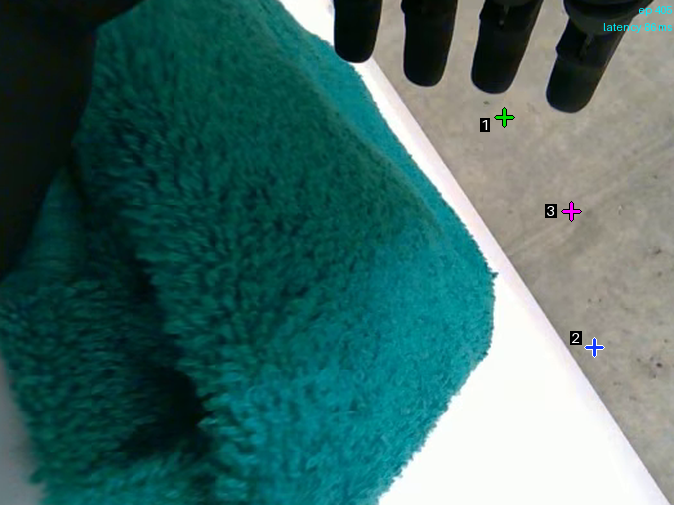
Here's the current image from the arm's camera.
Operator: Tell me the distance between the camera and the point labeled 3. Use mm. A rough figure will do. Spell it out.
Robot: six hundred seventy-eight millimetres
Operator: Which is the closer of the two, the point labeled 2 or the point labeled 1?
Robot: the point labeled 2
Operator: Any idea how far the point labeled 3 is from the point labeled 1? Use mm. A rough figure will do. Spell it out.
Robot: one hundred seventy-two millimetres
